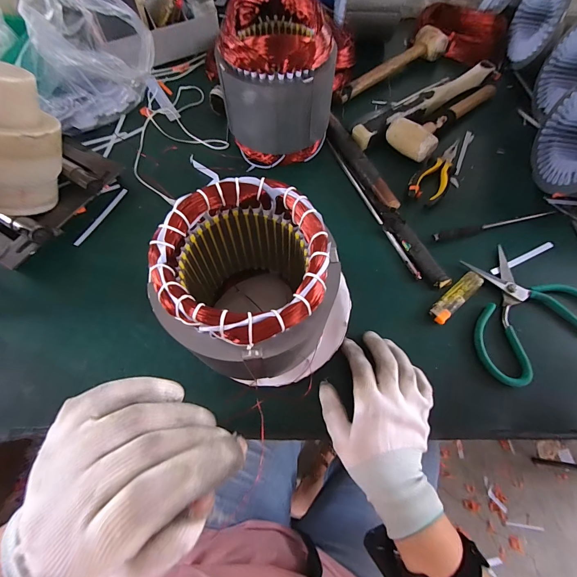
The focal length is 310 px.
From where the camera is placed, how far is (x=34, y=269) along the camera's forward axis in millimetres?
431

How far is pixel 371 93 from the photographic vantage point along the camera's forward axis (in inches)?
23.15

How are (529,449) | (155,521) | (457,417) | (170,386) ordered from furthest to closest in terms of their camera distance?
(529,449)
(457,417)
(170,386)
(155,521)

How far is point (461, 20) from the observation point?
0.64m

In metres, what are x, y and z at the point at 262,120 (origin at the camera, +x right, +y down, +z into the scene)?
(-0.035, -0.226, 0.423)

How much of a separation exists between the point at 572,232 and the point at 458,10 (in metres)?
0.52

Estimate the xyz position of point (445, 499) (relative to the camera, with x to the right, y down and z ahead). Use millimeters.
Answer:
(491, 663, 987)

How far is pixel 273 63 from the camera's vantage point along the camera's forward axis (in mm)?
380

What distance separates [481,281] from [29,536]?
0.47m

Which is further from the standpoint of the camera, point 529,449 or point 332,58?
point 529,449

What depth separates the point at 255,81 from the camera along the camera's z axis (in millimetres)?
389

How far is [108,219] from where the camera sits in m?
0.46

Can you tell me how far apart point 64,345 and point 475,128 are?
2.685 ft

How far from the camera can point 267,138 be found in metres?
0.45

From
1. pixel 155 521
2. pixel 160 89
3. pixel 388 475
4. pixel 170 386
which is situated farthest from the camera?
pixel 160 89

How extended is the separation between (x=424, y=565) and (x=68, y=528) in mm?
297

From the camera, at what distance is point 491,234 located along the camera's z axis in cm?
44.5

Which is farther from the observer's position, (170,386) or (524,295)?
(524,295)

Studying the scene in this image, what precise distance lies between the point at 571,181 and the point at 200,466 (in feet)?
1.88

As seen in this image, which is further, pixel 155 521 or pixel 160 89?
pixel 160 89

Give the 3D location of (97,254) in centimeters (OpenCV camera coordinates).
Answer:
(-26.6, -4.8, 43.8)

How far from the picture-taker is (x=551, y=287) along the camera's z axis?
0.40 m

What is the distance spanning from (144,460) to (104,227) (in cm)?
40.2
